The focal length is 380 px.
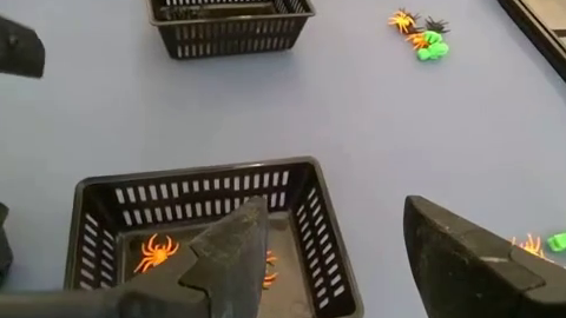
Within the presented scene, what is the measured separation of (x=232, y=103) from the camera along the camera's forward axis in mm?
364

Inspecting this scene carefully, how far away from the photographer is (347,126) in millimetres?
364

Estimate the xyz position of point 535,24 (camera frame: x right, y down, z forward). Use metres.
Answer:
(0.331, -0.176, 0.484)

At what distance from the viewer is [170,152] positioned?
324mm

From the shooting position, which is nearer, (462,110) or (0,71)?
(0,71)

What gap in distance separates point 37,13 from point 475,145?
0.464m

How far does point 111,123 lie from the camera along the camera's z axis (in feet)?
1.094

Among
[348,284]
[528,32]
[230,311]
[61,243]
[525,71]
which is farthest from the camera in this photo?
[528,32]

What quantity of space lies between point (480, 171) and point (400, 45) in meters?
0.181

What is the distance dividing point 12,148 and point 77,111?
5.6 cm

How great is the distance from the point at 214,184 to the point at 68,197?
116 mm

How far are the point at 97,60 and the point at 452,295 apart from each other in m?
0.384

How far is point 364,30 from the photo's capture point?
17.93 inches

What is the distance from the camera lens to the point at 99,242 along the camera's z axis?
244mm

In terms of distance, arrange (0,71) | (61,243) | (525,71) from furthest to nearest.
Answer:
1. (525,71)
2. (61,243)
3. (0,71)

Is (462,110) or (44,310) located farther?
(462,110)

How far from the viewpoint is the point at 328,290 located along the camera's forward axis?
0.244 m

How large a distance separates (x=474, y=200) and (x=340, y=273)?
0.170 metres

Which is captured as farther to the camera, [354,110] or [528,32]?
[528,32]

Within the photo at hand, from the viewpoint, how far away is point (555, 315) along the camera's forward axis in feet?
0.170

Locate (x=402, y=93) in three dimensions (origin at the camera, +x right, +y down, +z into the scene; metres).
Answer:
(0.126, -0.069, 0.400)

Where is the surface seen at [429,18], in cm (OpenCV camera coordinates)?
(19.0, -18.2, 48.7)

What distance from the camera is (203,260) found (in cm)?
6.9
